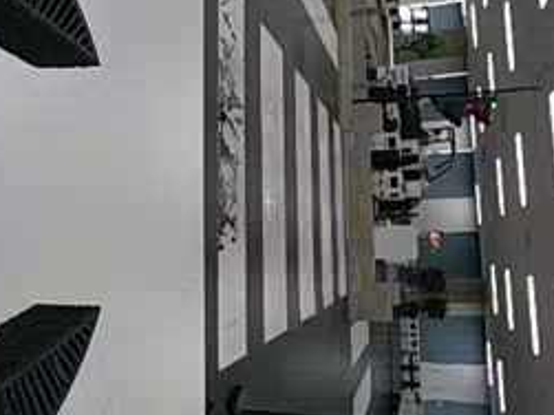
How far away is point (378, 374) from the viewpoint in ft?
31.906

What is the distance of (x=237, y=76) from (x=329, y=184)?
9.564 ft

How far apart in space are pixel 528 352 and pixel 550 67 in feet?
16.473

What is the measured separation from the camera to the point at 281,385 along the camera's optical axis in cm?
353.3

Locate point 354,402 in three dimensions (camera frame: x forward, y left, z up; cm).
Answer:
(660.7, -103.4, -263.0)

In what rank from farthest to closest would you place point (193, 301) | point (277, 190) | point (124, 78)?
point (277, 190)
point (193, 301)
point (124, 78)

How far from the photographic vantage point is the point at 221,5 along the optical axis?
2.715 m

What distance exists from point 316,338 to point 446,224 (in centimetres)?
1035.9

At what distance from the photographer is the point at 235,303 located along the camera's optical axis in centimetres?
276.0

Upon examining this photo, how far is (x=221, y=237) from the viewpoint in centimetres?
260.8

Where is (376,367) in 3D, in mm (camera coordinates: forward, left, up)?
(9221, -1862, -3011)

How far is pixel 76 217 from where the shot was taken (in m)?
0.442

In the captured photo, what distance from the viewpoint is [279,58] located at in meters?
3.818

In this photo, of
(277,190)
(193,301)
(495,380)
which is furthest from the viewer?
(495,380)

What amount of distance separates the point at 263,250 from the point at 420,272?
471.17 inches

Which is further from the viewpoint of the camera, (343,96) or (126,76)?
(343,96)

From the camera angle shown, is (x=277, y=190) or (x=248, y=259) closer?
(x=248, y=259)

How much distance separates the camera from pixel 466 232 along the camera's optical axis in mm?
13821

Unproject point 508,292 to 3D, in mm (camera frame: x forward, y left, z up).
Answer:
(10147, -4820, -1764)

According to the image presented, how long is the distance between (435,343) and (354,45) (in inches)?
391.36

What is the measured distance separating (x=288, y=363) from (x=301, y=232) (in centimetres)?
111.8

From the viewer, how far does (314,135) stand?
4.971 metres
